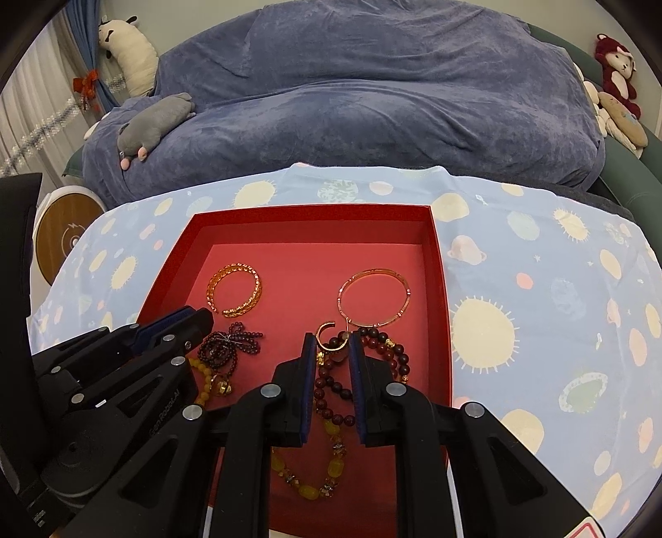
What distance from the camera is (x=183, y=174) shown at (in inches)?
29.74

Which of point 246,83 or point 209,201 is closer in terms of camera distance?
point 209,201

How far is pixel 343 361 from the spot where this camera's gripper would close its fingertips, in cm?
5.9

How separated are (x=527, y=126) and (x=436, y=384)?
883 millimetres

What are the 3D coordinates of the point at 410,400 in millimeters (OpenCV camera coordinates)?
(24, 37, 69)

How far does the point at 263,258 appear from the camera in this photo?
0.254 meters

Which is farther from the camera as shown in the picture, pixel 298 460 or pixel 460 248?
pixel 460 248

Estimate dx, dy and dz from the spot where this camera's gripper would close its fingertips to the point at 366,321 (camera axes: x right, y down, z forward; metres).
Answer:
(0.026, -0.002, 0.071)

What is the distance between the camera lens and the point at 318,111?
652 millimetres

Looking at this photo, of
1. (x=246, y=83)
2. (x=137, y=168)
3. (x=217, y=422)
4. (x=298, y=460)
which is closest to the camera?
(x=217, y=422)

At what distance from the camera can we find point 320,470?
0.137 m

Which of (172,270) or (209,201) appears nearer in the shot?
(172,270)

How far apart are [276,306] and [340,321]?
2.31 inches

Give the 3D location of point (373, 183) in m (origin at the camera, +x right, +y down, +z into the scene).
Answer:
(0.052, -0.119, 0.306)

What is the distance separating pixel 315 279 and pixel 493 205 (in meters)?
0.230

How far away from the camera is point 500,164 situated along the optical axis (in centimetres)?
61.3

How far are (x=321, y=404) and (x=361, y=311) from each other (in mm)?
81

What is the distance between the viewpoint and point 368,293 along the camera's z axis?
215 millimetres

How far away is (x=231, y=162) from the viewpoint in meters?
0.726

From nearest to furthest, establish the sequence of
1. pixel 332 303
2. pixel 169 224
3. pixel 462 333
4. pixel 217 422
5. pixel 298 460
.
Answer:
pixel 217 422
pixel 298 460
pixel 462 333
pixel 332 303
pixel 169 224

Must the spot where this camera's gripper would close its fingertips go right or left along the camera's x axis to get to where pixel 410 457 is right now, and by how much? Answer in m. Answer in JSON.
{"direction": "right", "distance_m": 0.017}

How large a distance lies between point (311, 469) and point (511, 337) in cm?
18.3

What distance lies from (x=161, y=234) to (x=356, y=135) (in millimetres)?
575

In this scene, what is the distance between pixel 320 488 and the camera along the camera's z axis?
0.417ft

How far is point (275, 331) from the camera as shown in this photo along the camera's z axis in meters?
0.206

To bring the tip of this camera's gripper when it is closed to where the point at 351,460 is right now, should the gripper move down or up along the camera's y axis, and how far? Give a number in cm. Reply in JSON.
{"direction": "down", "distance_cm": 8.5}

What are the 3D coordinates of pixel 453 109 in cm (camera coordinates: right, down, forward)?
(36.5, -51.0, 58.8)
